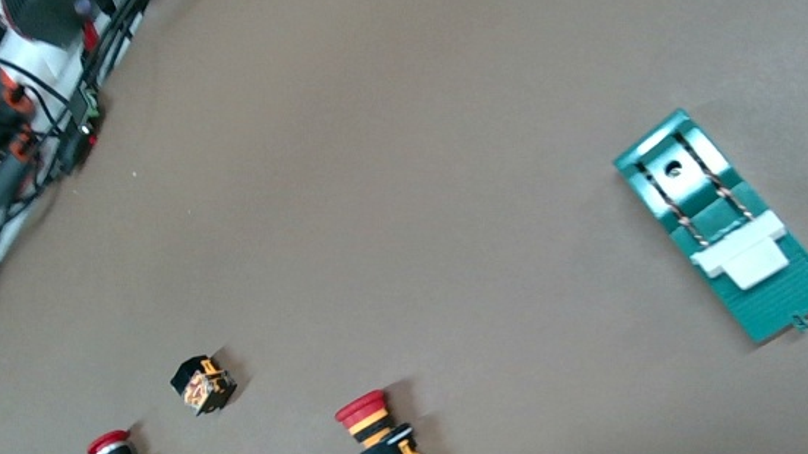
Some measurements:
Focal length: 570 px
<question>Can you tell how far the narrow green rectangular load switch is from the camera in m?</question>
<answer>0.280</answer>
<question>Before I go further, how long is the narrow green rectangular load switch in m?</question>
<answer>0.120</answer>
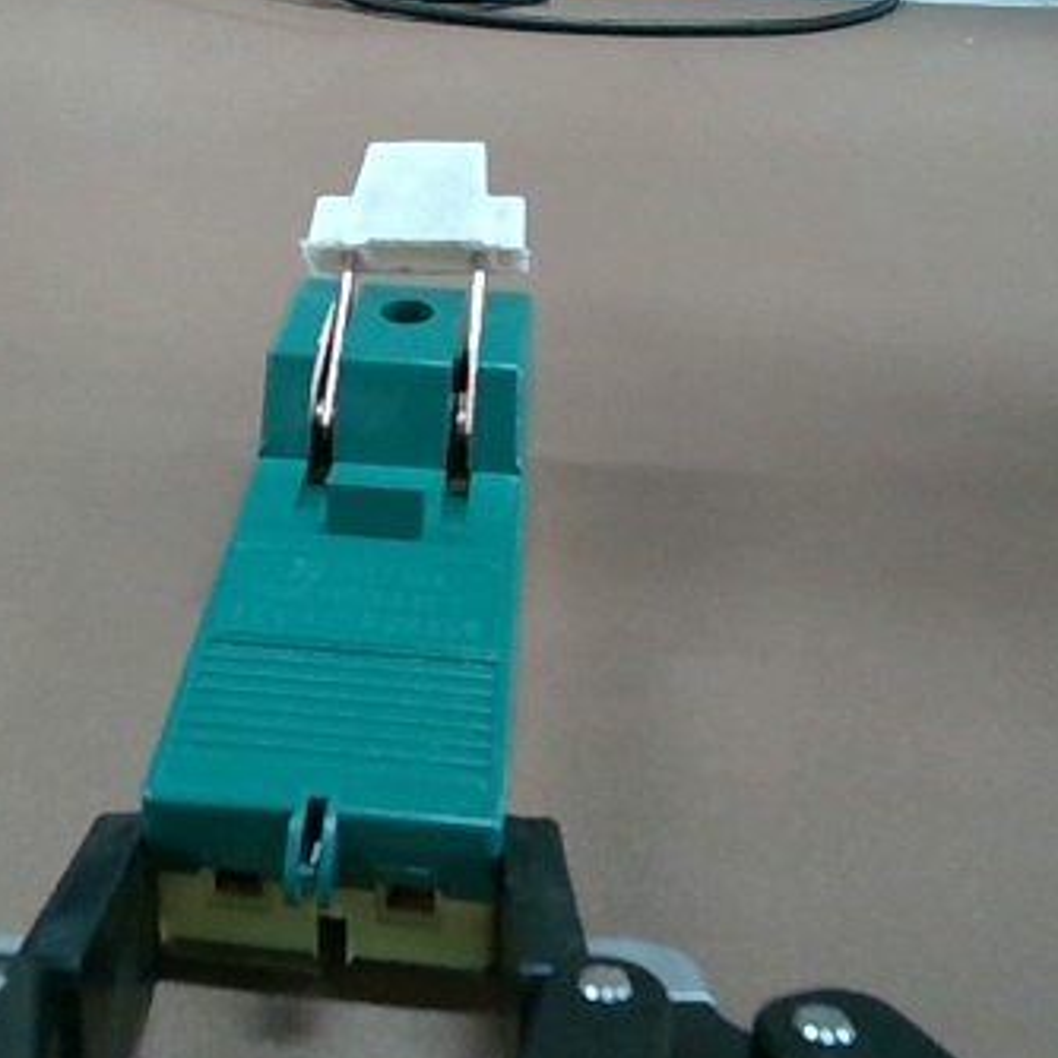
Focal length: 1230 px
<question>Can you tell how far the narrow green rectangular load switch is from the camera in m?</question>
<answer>0.146</answer>
